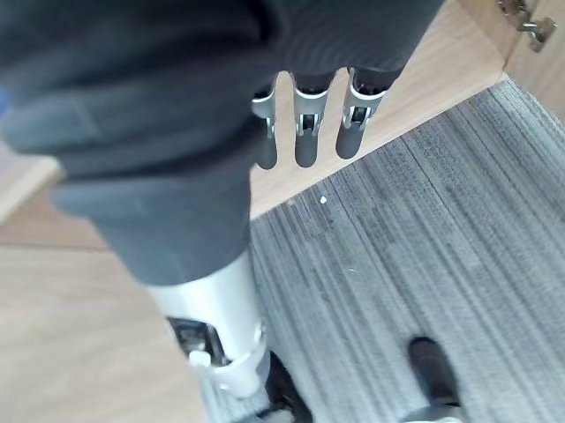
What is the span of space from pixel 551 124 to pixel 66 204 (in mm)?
728

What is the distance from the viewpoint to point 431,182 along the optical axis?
1.836 ft

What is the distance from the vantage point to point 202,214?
3.30 inches

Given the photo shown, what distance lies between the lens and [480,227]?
51.3 centimetres

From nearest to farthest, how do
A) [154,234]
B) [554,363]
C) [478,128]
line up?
[154,234] → [554,363] → [478,128]

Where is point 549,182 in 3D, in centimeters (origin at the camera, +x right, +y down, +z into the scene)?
(50.1, -7.1, 47.8)

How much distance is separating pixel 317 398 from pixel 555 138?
0.703 meters

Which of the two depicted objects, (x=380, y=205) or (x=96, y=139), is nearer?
(x=96, y=139)

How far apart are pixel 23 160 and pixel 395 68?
0.441m

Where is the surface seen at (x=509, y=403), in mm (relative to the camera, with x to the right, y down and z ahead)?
(414, 320, 459)

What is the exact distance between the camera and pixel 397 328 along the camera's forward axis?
0.550 m

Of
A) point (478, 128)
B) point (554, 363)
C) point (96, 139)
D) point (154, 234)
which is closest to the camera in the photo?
point (96, 139)

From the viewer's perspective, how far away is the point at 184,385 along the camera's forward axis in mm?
622

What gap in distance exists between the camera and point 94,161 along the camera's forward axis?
0.220ft

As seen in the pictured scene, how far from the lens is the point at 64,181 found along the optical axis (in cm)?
8.8

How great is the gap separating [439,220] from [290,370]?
1.547ft

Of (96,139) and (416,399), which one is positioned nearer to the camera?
(96,139)

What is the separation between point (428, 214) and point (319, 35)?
59.3 cm

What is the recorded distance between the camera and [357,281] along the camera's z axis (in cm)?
59.4

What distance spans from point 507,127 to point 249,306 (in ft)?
2.133

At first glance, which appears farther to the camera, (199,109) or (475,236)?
(475,236)

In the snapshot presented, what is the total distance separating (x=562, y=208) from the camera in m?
0.465

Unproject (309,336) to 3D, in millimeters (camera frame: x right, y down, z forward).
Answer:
(82, 267, 623)
